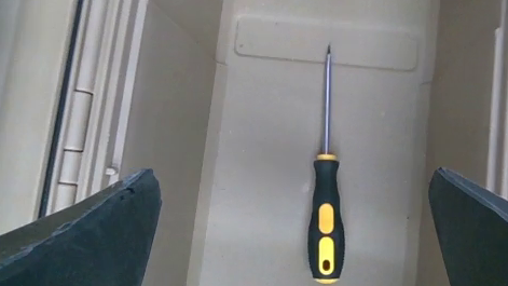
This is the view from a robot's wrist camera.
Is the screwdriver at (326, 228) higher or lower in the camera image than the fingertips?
Lower

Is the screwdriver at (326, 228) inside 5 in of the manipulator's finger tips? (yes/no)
No

